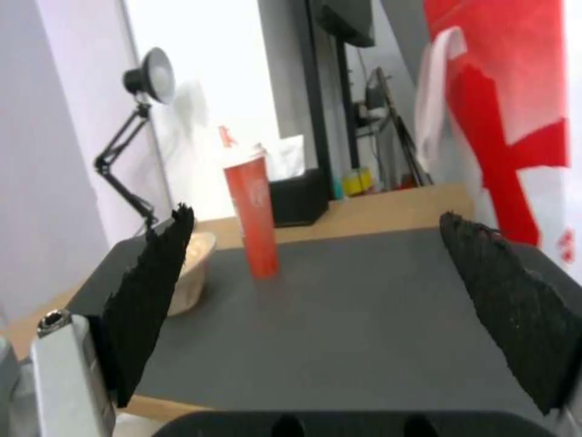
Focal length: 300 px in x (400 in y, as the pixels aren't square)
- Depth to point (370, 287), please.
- 45.0 centimeters
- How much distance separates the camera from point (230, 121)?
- 101.8 centimeters
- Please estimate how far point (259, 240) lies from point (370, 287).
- 21.1 centimeters
